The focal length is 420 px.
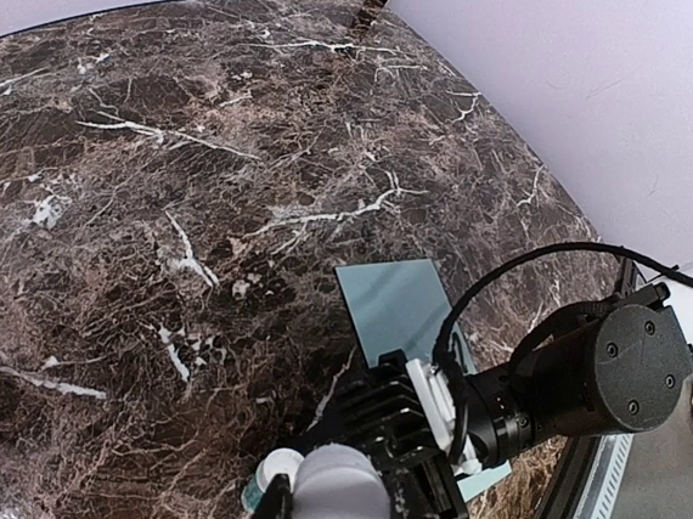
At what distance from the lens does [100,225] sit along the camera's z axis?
0.868 feet

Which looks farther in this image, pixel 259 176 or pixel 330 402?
pixel 259 176

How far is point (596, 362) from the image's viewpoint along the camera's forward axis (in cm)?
14.9

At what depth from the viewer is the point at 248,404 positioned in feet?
0.848

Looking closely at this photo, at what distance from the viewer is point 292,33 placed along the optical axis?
50.6 centimetres

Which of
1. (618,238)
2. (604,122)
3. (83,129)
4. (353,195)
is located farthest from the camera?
(618,238)

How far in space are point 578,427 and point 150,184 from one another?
0.327 metres

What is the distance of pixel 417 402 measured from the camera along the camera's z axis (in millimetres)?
209

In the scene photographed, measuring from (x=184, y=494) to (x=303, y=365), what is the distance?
12.3 centimetres

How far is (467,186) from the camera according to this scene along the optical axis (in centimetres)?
51.1

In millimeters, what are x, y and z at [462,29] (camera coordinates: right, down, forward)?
(235, -461, 732)

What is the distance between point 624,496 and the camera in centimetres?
38.4

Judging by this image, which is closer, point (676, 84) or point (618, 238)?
point (676, 84)

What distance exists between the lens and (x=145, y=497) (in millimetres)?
197

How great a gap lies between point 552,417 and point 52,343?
29.0cm

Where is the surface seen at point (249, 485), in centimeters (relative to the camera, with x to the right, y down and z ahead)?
(-5.7, 13.5, 22.0)

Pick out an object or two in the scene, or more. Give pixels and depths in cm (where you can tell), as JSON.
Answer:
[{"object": "white cylinder", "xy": [341, 500], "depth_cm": 7.9}, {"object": "envelope", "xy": [394, 305], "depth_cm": 35.5}, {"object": "tube", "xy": [270, 473]}]
